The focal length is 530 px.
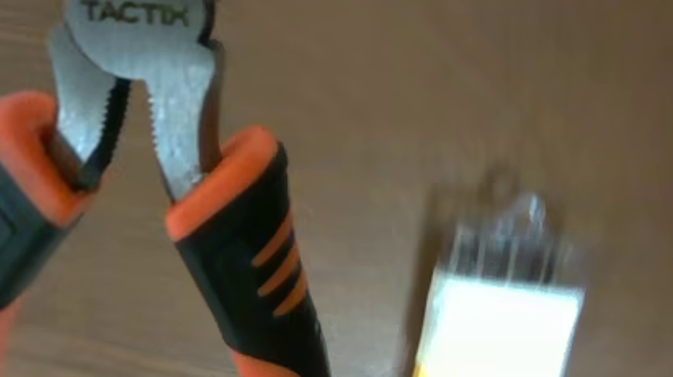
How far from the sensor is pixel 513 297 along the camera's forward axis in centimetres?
26.0

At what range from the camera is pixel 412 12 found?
27.5cm

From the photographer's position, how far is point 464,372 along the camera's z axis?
0.263 m

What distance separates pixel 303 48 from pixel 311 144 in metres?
0.048

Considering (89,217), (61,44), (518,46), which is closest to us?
(61,44)

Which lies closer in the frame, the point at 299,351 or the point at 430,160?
the point at 299,351

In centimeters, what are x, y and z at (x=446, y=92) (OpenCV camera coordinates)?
(5.5, -4.9, 28.0)

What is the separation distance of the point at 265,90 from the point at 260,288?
20.6 cm

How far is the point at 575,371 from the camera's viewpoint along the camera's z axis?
0.982 feet

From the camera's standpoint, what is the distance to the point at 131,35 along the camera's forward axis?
0.230 ft

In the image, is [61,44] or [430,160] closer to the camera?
[61,44]

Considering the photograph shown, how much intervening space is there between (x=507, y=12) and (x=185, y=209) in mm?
252

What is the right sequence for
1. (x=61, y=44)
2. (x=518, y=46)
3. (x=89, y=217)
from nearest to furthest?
(x=61, y=44) → (x=89, y=217) → (x=518, y=46)

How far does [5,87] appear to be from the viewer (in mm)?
253

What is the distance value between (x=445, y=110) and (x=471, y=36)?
39 millimetres

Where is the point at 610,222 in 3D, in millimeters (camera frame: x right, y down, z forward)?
(144, 19, 296)

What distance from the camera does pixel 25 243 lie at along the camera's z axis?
0.070 m

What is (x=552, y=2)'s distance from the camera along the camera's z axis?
11.18 inches

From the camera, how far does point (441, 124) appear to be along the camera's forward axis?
11.06 inches

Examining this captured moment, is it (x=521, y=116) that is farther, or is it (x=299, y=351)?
(x=521, y=116)

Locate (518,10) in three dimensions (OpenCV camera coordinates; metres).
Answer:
(0.091, -0.090, 0.282)

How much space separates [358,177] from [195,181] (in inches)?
8.13

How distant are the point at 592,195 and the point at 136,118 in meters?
0.241
